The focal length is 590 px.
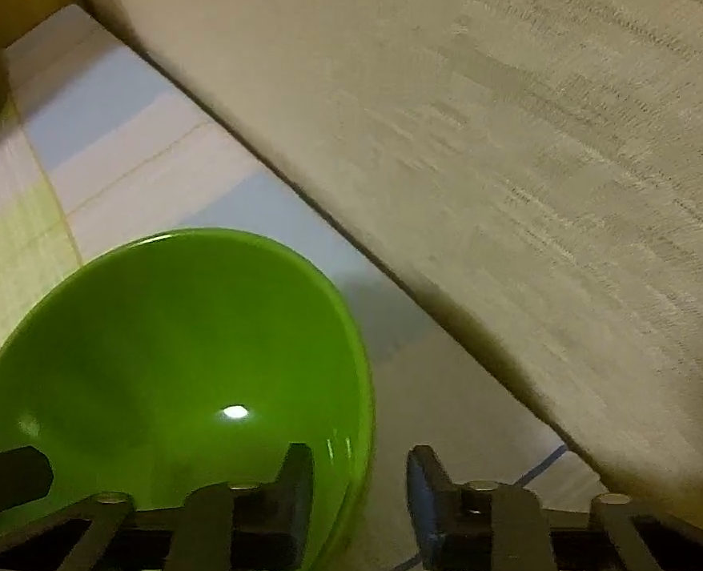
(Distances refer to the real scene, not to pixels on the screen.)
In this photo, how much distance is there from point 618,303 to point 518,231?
36 mm

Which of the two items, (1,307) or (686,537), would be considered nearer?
(686,537)

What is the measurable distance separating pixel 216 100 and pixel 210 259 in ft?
0.71

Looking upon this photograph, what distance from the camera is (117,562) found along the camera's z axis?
75mm

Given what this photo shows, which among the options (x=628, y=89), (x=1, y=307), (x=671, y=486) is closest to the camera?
(x=628, y=89)

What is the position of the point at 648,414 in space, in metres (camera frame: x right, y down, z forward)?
(0.084, 0.036, 0.152)

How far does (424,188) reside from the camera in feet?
0.64

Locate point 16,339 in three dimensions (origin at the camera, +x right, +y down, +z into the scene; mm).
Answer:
(-126, 19, 199)

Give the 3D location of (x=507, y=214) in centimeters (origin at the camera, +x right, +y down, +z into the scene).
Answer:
(4.3, -2.0, 16.0)

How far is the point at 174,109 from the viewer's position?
1.358 ft

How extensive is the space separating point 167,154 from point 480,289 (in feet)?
0.84

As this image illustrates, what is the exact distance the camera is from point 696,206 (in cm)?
9.5

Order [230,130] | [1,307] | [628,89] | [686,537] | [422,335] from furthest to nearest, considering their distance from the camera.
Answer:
[230,130] > [1,307] > [422,335] > [628,89] > [686,537]

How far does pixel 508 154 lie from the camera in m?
0.14

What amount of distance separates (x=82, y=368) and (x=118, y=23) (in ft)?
1.53

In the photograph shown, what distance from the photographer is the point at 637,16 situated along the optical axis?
0.08 metres

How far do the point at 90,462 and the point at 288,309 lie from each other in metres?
0.11

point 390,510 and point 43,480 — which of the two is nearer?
point 43,480

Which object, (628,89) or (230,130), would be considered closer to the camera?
(628,89)

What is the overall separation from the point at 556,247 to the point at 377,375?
0.12 m

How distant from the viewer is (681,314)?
0.12 meters

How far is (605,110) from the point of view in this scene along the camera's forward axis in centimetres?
10.2

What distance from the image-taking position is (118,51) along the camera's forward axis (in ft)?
1.68
